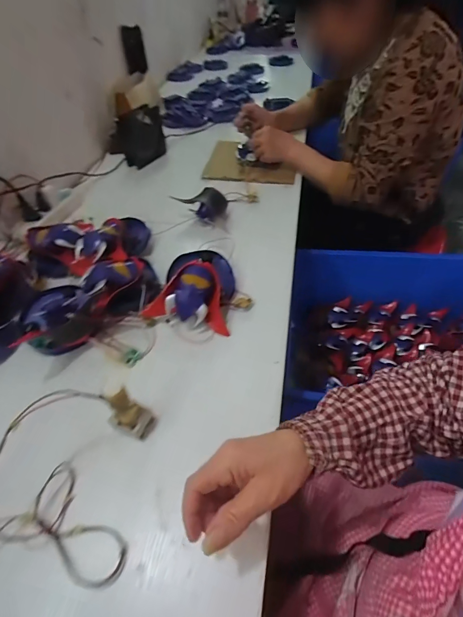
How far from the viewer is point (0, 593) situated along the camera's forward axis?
33.9cm

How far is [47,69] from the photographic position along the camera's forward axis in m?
0.705

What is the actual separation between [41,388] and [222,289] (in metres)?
0.290

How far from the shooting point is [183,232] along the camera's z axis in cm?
67.7

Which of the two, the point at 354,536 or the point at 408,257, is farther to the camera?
the point at 408,257

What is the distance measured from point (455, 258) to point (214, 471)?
77.3cm

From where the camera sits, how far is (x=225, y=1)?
185.5 cm

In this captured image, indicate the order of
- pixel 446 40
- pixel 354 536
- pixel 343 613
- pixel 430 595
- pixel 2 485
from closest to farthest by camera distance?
pixel 430 595, pixel 2 485, pixel 343 613, pixel 354 536, pixel 446 40

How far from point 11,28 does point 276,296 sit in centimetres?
71.8

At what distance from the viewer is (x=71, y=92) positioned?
766 millimetres

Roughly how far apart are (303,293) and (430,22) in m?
0.598

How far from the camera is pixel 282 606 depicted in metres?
0.436

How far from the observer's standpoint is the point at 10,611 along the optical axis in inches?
13.20

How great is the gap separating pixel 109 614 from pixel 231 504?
0.819 ft

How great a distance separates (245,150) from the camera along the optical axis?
0.827m

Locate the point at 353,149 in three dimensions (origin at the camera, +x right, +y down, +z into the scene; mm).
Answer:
(288, -378, 785)

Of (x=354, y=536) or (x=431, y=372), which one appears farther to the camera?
(x=354, y=536)

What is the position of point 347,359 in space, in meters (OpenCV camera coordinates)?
(0.283, 0.126, 0.809)

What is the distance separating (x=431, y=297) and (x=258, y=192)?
52.5cm

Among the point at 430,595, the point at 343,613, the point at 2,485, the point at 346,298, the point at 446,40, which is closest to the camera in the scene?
the point at 430,595

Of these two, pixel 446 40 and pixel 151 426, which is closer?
pixel 151 426

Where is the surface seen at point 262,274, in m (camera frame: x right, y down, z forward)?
(0.055, -0.059, 0.577)

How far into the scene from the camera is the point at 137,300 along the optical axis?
52.5 cm
